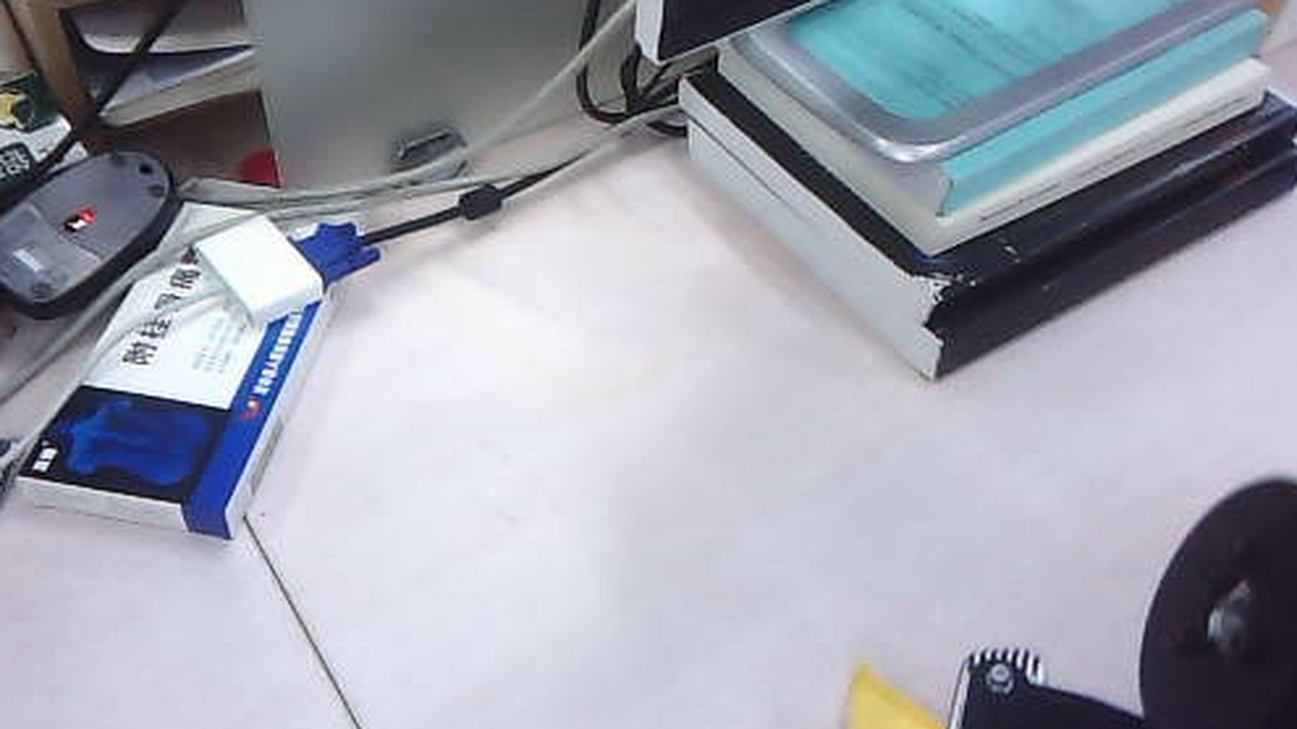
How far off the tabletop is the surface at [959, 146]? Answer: 4.0 inches
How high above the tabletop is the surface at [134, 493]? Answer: 0.9 inches
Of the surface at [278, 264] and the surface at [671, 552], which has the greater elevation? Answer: The surface at [278, 264]
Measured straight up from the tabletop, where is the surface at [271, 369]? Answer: 0.9 inches
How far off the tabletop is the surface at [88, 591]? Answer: 0.0 inches
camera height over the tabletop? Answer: 18.2 inches
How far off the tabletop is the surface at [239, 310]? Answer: 1.0 inches
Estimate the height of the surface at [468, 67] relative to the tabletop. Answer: 2.5 inches
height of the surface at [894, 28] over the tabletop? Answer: 4.0 inches
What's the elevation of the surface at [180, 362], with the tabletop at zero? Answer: 0.9 inches
